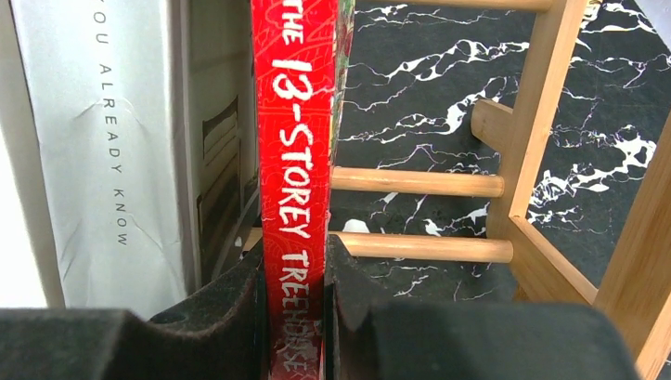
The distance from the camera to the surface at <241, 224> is 0.203 metres.
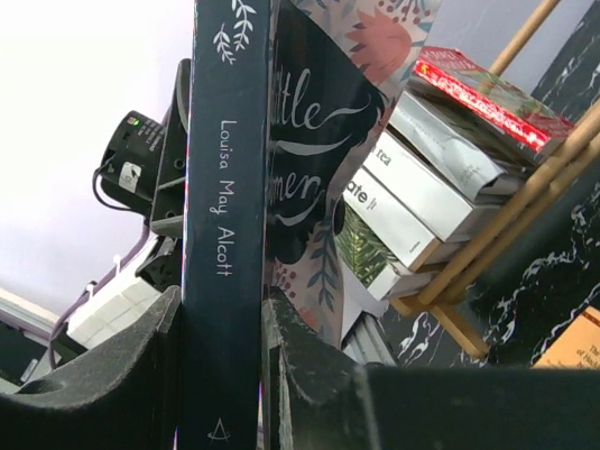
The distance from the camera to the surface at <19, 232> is 0.785 metres.
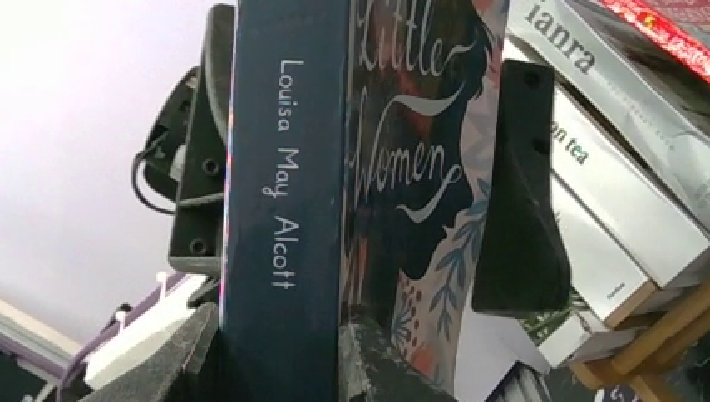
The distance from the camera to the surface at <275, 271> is 0.128 metres.
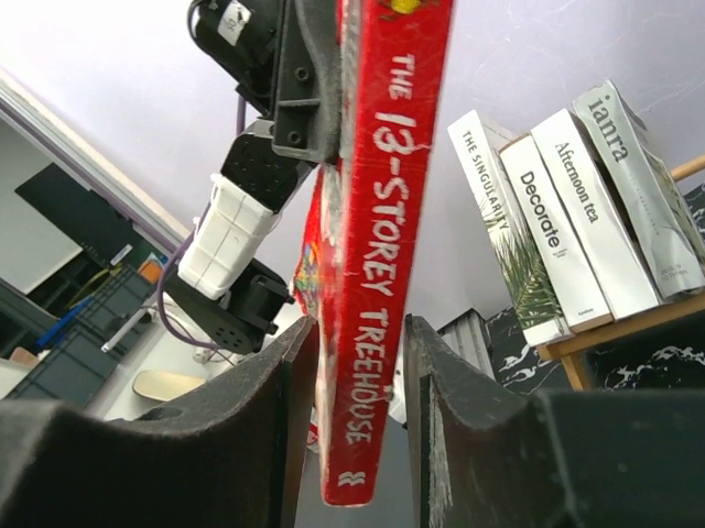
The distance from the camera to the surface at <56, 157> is 0.759 metres.
